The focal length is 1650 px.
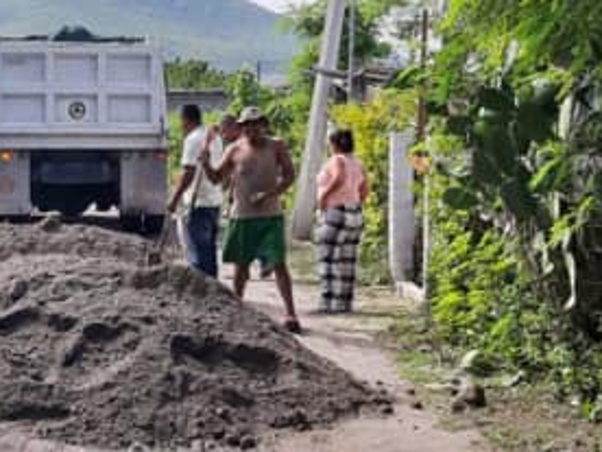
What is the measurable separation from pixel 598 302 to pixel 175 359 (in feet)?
7.42

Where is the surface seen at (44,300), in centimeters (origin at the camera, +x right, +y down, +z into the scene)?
(-156, 46, 1001)

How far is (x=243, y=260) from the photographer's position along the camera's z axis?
12.5 metres

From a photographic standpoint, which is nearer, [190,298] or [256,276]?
[190,298]

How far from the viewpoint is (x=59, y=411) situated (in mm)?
8339

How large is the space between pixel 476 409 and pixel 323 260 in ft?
13.9

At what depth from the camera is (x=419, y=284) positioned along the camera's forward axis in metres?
14.7

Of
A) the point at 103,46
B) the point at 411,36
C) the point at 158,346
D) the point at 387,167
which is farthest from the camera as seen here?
the point at 103,46

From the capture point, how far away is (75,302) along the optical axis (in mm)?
9841

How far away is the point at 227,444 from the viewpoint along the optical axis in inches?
319

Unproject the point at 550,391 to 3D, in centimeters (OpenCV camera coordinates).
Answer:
(133, 89, 924)

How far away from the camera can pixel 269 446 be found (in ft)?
26.7

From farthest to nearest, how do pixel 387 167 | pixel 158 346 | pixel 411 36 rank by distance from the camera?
pixel 387 167 → pixel 411 36 → pixel 158 346

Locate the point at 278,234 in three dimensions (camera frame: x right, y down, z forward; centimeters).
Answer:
(-18, 6, 1244)

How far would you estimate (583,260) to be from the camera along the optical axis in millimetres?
9077

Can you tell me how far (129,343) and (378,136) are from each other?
27.3 feet

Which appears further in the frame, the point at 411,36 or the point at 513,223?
the point at 411,36

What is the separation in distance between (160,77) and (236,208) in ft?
26.6

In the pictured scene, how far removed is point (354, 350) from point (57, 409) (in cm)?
358

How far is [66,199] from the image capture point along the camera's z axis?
1999 centimetres

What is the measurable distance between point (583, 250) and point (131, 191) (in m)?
11.4

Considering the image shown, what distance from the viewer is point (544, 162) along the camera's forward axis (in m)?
8.78
